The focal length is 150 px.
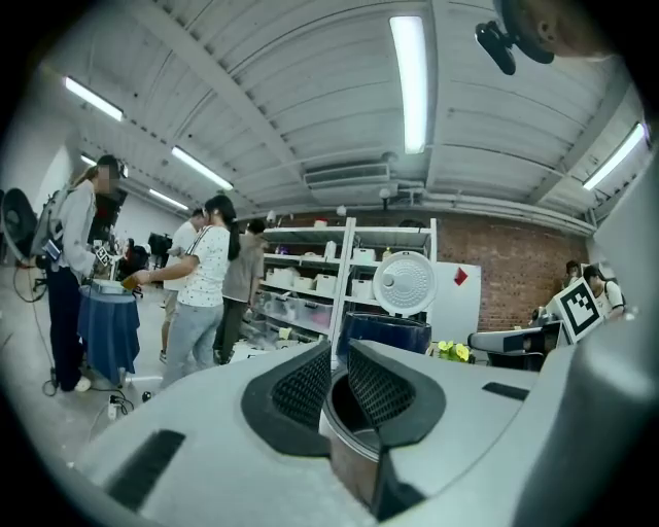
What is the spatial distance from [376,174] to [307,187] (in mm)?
1136

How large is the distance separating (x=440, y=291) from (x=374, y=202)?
163.7 centimetres

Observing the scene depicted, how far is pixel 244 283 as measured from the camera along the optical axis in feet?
4.820

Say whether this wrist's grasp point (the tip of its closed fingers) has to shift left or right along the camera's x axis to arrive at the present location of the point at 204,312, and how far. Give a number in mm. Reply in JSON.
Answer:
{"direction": "left", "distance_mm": 769}

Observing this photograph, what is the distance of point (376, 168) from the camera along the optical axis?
1782 millimetres

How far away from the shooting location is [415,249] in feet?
6.831

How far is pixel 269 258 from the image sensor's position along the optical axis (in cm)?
242.8

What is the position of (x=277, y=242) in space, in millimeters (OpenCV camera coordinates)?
(-1133, -419, 2929)

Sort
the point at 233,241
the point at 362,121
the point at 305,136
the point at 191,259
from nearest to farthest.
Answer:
the point at 191,259 → the point at 233,241 → the point at 362,121 → the point at 305,136

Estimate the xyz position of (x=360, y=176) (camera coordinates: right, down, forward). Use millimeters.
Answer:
(341, -1168, 1907)

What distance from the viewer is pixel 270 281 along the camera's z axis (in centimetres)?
217.0

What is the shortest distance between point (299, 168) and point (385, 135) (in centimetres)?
132.5

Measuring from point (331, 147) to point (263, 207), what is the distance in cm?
242.8

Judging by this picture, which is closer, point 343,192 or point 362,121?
point 362,121

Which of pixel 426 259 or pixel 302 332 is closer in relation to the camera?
pixel 426 259

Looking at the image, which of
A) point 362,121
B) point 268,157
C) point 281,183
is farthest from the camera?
point 281,183

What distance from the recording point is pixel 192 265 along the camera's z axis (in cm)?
66.4

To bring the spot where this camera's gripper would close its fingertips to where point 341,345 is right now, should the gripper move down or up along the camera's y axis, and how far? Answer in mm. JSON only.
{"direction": "down", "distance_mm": 182}

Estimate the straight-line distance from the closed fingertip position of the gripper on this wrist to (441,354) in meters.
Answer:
0.495

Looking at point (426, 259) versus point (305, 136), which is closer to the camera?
point (426, 259)

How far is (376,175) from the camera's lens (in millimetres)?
1836

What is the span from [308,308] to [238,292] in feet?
2.578

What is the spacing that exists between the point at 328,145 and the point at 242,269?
1.855 meters

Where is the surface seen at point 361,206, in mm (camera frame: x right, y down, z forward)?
(434, -940, 2438)

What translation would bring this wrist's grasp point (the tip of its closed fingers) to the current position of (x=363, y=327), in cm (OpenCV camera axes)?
(6.5, 11.1, 26.8)

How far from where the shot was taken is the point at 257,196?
320.9cm

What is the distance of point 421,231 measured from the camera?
156.0 cm
